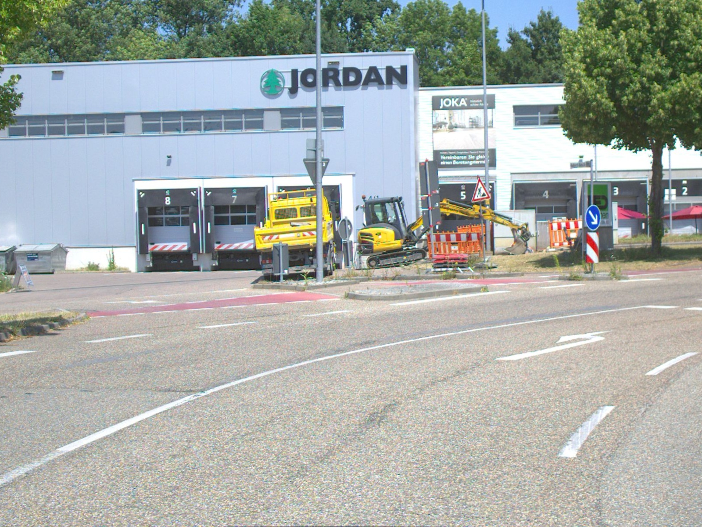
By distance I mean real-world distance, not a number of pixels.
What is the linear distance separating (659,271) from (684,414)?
2664 centimetres

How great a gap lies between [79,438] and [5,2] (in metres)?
8.76

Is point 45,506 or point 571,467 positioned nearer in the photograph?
point 45,506

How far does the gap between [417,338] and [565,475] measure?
11008 mm

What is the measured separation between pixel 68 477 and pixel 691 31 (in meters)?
37.4

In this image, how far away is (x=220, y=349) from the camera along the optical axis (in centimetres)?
1853

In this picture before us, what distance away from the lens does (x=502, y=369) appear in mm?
16201

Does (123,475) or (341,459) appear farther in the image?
(341,459)

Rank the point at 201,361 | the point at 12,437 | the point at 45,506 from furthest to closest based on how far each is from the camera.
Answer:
the point at 201,361 → the point at 12,437 → the point at 45,506

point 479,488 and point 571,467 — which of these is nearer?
point 479,488

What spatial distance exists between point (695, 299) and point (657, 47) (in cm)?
1758

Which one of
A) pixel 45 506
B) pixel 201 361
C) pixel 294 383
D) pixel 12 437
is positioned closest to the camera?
pixel 45 506

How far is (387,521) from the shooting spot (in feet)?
25.8

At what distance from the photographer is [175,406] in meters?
13.1

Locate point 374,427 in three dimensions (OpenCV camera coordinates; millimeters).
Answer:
(177, 1256, 11570)

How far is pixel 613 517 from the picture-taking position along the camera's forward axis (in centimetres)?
797

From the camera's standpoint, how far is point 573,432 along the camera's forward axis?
1128 centimetres

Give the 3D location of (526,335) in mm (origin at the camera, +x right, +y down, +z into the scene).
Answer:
(2414, 984, 20725)

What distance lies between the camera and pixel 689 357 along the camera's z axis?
17564 mm

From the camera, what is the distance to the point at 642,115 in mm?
45031

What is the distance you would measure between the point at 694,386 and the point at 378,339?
6.35m

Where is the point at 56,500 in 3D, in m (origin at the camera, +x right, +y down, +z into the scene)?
(-1.66, 1.33, 8.46)

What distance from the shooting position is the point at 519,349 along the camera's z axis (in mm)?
18571
